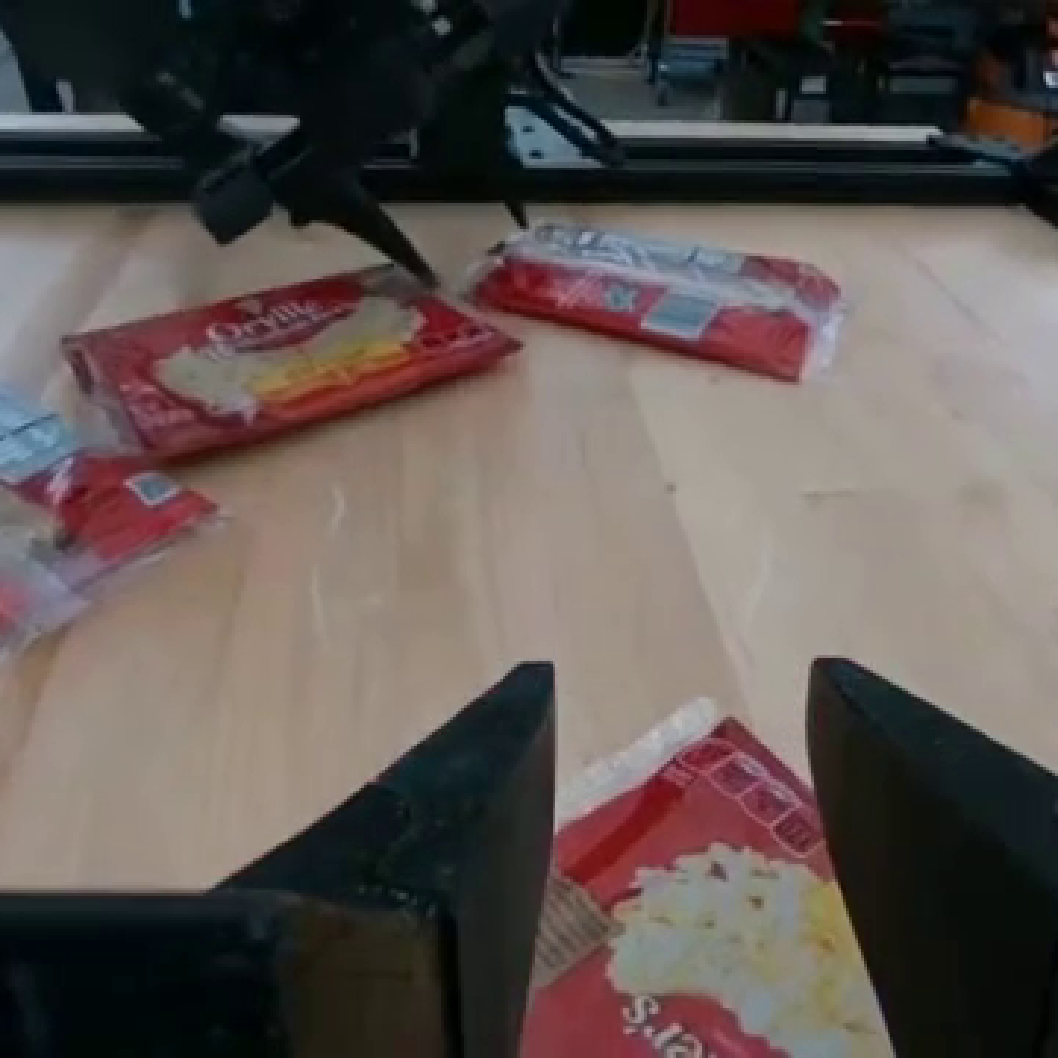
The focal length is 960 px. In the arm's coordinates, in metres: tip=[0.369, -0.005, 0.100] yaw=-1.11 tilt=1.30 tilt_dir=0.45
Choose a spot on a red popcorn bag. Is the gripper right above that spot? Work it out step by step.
Red popcorn bag: at (213, 377)
Spot straight below the gripper: below the picture
Error right in the picture: about -0.146 m
Error up in the picture: about 0.239 m
Picture right, in the arm's axes = (cos(yaw), sin(yaw)) = (cos(-1.11), sin(-1.11)) = (0.445, -0.896)
Picture up, in the arm's axes = (-sin(yaw), cos(yaw)) = (0.896, 0.445)
Move = error right * picture right + error up * picture up = -0.146 * (0.445, -0.896) + 0.239 * (0.896, 0.445) = (0.149, 0.237) m
New position = tip + move = (0.369, -0.005) + (0.149, 0.237) = (0.518, 0.232) m
Length of the move = sqrt(0.149^2 + 0.237^2) = 0.280 m
Lined up (within 0.02 m)? 0.280 >= 0.02, so no
